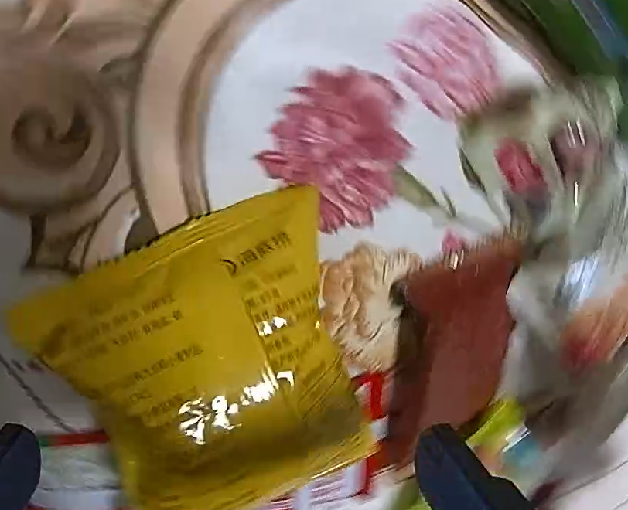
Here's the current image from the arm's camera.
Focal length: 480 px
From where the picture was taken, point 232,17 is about 5.4in away.
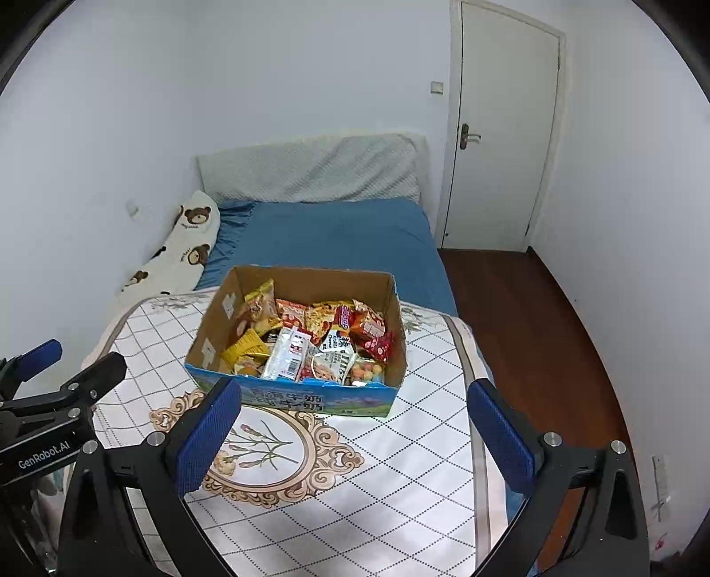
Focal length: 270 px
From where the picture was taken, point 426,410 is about 18.3in away.
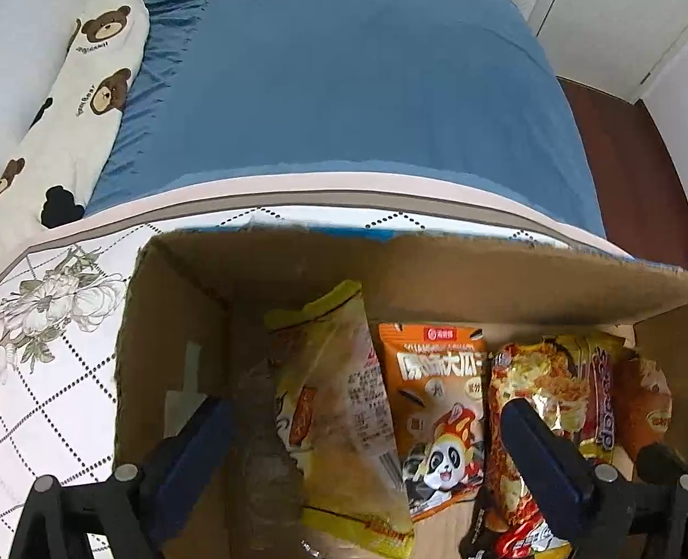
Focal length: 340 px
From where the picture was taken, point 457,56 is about 33.6in away.
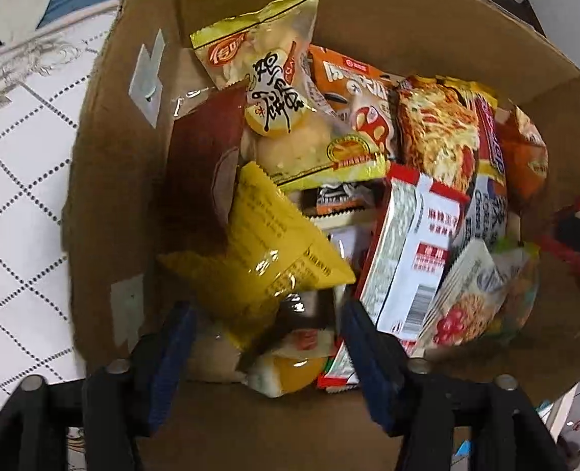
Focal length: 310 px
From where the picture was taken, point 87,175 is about 3.7in away.
